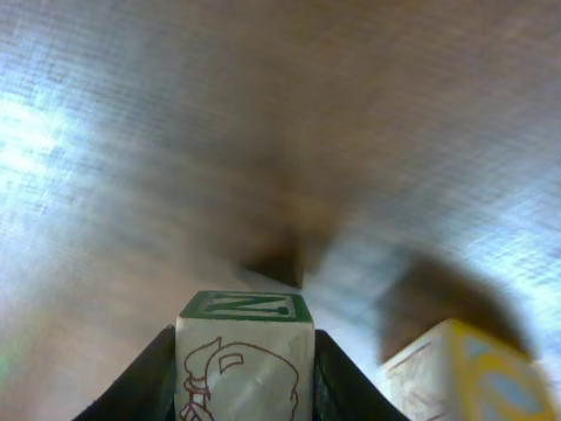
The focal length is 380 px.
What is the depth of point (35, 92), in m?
0.092
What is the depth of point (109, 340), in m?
0.152
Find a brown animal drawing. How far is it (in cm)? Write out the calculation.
Position in the image: (241, 375)
Opposite edges: (185, 378), (298, 378)
Apparent span = 298 - 185 = 113 px
True span ~ 2.3 cm
Depth = focal length * true span / apparent span = 380 * 2.3 / 113 = 7.7 cm
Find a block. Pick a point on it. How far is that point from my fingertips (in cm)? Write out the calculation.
Where the fingertips would meet: at (241, 348), depth ~ 9.5 cm
Block: at (243, 331), depth ~ 7.6 cm
Ahead = object depth - fingertip depth = 7.6 - 9.5 = -1.9 cm
Right of the fingertips ~ 0.0 cm
Down from the fingertips ~ -1.1 cm
Total distance = sqrt(ahead**2 + right**2 + down**2) = sqrt((-1.9)**2 + 0.0**2 + (-1.1)**2) = 2.2 cm
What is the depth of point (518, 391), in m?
0.089
